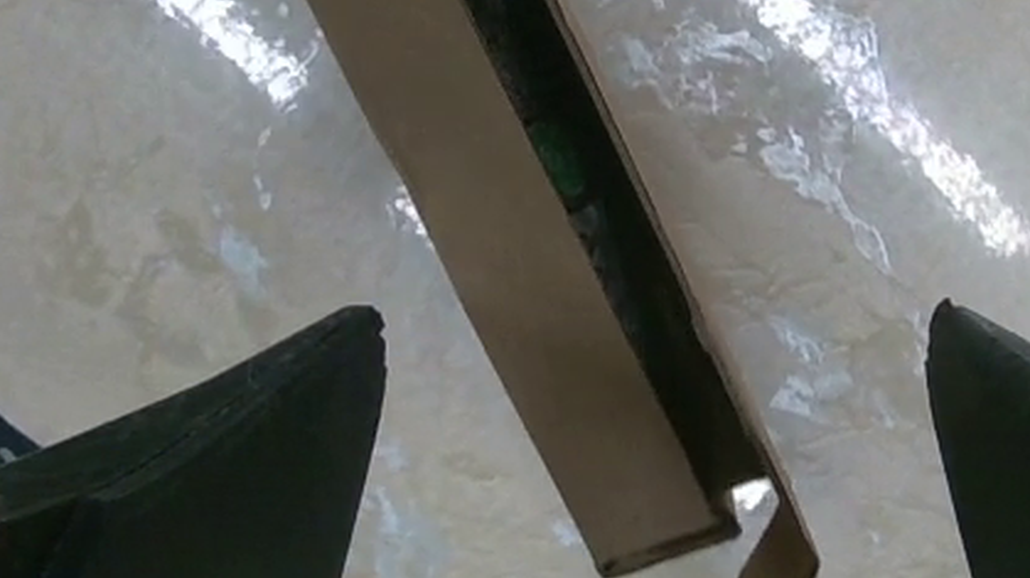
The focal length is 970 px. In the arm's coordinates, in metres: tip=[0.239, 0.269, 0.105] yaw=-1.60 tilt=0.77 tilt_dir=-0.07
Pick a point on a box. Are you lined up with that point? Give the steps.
Box: at (623, 389)
Where the gripper would land if lowered vertically: (649, 303)
Offset right in the picture ≈ -0.005 m
Offset up in the picture ≈ -0.013 m
Picture right, in the arm's axes = (cos(yaw), sin(yaw)) = (cos(-1.60), sin(-1.60)) = (-0.029, -1.000)
Picture up, in the arm's axes = (-sin(yaw), cos(yaw)) = (1.000, -0.029)
Move = offset right · picture right + offset up · picture up = -0.005 · (-0.029, -1.000) + (-0.013) · (1.000, -0.029) = (-0.013, 0.005) m
Goal = tip + move = (0.239, 0.269) + (-0.013, 0.005) = (0.226, 0.274) m
Distance to move = √((-0.013)² + 0.005²) = 0.014 m
Lined up (within 0.02 m)? 0.014 < 0.02, so yes
